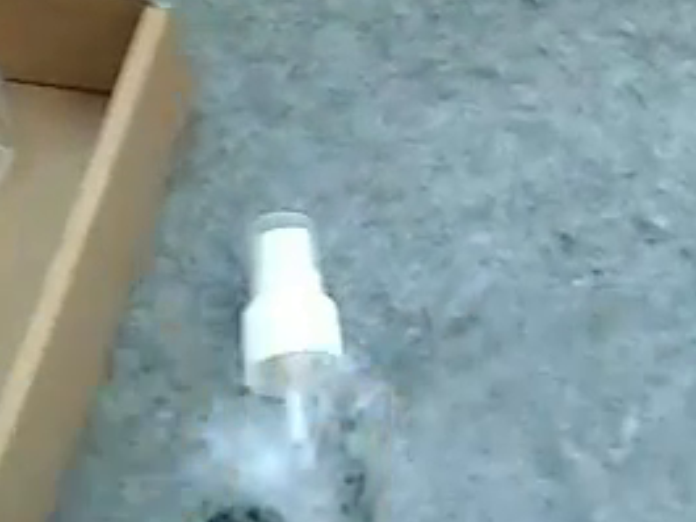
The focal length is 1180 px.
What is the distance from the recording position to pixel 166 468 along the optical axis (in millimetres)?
273

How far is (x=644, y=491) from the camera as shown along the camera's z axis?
259 millimetres

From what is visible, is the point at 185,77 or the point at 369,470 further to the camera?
the point at 185,77

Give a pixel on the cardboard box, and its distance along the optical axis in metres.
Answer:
[80,302], 0.260 metres

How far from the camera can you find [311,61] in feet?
1.062

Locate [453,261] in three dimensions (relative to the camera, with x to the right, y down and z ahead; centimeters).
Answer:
(2.6, 0.0, 29.1)

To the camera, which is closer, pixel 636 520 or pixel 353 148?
pixel 636 520

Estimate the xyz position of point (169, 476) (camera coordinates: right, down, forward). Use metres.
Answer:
(-0.040, 0.049, 0.272)

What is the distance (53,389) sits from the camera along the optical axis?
254 millimetres

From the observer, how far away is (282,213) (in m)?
0.302

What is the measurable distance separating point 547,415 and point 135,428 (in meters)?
0.095

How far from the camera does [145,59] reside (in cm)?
27.6

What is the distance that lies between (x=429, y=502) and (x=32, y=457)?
8.5cm

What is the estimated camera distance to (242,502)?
0.110 metres

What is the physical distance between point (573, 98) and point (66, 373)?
0.478ft

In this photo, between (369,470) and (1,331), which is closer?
(369,470)

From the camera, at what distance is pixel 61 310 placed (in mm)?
251

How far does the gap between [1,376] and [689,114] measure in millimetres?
183
